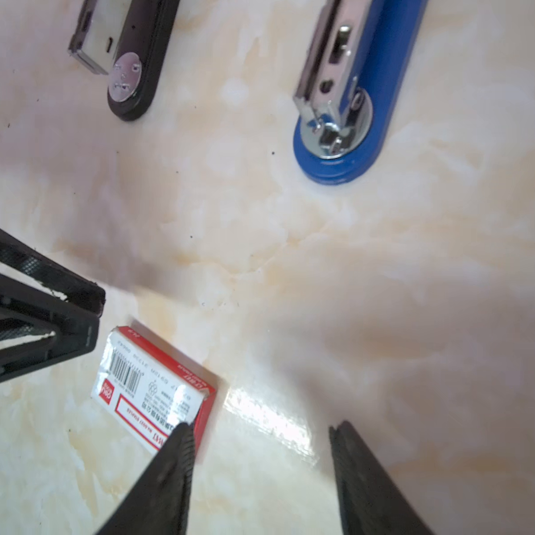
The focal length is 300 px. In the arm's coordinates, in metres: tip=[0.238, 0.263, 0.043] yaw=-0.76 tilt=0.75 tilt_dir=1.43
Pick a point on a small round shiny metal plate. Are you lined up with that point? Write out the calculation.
Small round shiny metal plate: at (125, 76)
Where the gripper would land if it went straight down: (298, 406)
Error right in the picture ≈ -0.103 m
Error up in the picture ≈ 0.170 m
Picture right, in the arm's axes = (cos(yaw), sin(yaw)) = (cos(-0.76), sin(-0.76)) = (0.725, -0.689)
Picture up, in the arm's axes = (-sin(yaw), cos(yaw)) = (0.689, 0.725)
Move = error right · picture right + error up · picture up = -0.103 · (0.725, -0.689) + 0.170 · (0.689, 0.725) = (0.042, 0.194) m
Goal = tip + move = (0.238, 0.263) + (0.042, 0.194) = (0.280, 0.457) m
Length of the move = √(0.042² + 0.194²) = 0.198 m
Lined up (within 0.02 m)? 0.198 ≥ 0.02, so no
